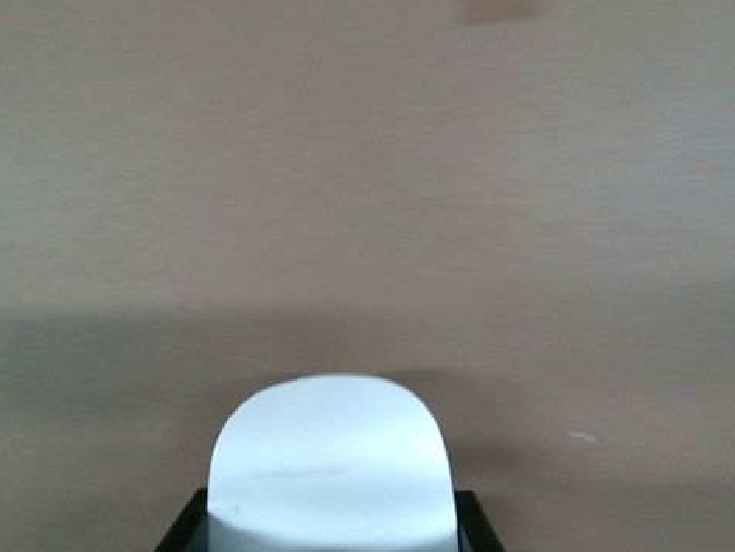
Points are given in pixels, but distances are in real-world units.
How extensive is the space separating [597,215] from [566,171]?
15mm

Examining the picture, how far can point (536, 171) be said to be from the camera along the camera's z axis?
0.560ft

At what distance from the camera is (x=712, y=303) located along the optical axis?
0.17 m

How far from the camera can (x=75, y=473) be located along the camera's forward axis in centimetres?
18.0

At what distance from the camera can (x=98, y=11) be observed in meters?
0.18

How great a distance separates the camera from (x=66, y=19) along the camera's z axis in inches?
6.96

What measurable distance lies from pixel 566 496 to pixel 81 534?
0.476 feet

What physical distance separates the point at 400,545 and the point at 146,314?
97 mm

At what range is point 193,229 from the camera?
0.18 metres

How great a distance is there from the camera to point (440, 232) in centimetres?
17.2

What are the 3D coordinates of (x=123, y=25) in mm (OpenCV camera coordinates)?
(-71, -72, 176)

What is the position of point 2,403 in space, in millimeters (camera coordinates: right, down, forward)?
(-110, 38, 181)

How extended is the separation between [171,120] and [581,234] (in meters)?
0.12

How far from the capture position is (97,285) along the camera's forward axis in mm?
178

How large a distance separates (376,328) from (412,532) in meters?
0.06

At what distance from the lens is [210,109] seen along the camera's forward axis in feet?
0.57

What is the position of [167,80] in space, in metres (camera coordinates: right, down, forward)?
(-0.058, -0.057, 0.176)

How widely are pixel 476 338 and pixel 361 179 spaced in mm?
56
